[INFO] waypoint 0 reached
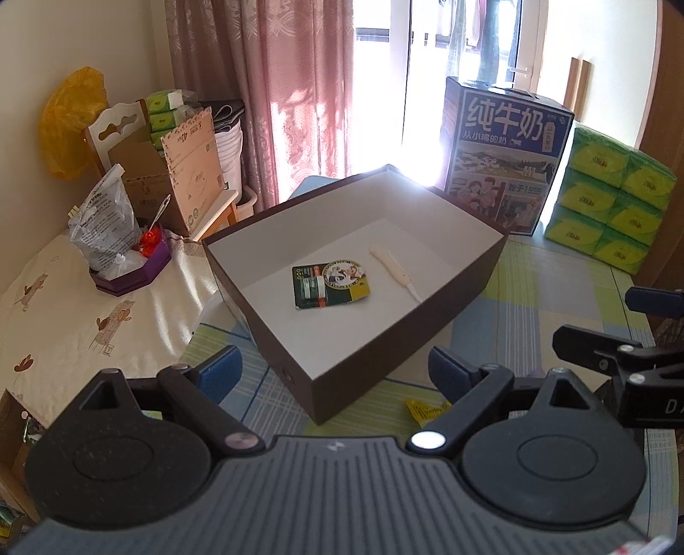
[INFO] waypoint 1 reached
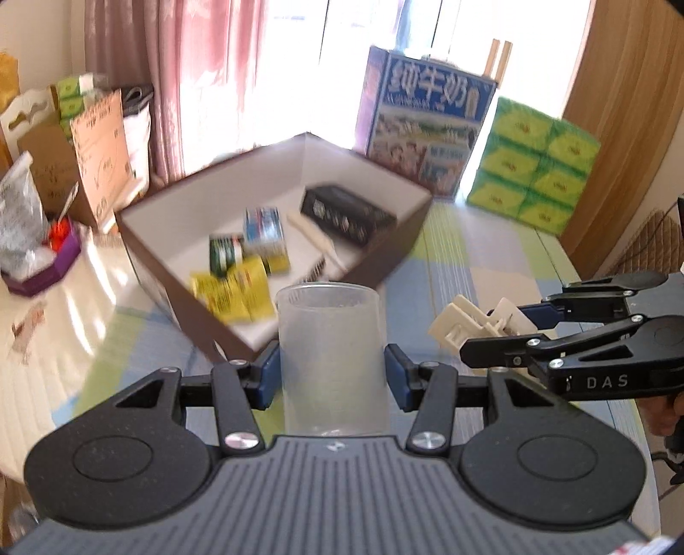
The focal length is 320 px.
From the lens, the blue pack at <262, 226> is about 42 cm away.
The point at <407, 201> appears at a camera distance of 45 cm.
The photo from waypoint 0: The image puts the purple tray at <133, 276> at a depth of 81 cm.
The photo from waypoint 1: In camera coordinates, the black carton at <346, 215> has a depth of 43 cm.
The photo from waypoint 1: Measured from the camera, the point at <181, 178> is 34 cm away.
